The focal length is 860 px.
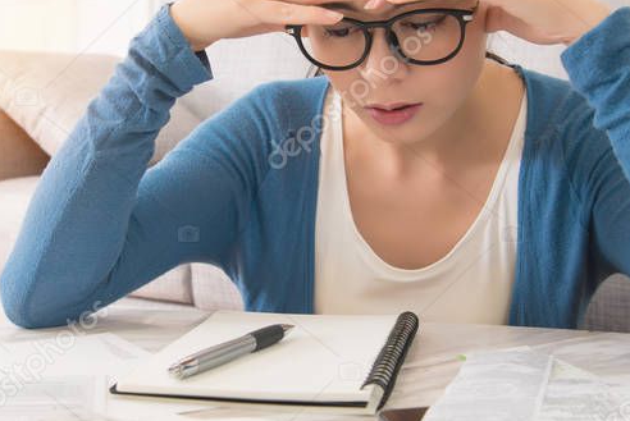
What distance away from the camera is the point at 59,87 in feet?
6.43

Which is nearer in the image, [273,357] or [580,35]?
[273,357]

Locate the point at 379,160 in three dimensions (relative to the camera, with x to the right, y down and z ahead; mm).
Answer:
(80, -63, 1071)

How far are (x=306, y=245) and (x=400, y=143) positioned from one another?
0.18 meters

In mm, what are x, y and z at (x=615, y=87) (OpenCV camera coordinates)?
(269, -111, 774)

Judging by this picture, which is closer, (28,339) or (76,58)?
(28,339)

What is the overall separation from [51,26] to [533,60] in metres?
2.08

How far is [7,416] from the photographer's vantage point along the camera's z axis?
1.75 feet

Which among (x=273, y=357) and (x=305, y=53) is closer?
(x=273, y=357)

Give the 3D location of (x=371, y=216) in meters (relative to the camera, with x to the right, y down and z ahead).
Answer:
(0.07, 0.01, 1.03)

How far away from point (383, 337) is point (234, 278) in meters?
0.42

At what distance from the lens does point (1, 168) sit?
208 centimetres

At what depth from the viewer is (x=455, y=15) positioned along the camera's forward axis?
2.77 ft

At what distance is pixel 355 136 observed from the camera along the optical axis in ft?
3.55

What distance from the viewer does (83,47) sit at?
312cm

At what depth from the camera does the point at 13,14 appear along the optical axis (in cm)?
334

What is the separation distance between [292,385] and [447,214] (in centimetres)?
49

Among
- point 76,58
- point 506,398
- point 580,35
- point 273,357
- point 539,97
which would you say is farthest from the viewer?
point 76,58

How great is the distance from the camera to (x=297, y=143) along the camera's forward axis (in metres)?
1.05

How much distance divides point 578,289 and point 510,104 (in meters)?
0.24

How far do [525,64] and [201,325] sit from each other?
1257mm

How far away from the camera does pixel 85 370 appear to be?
654 mm

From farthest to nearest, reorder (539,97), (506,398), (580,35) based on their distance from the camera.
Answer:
(539,97) → (580,35) → (506,398)
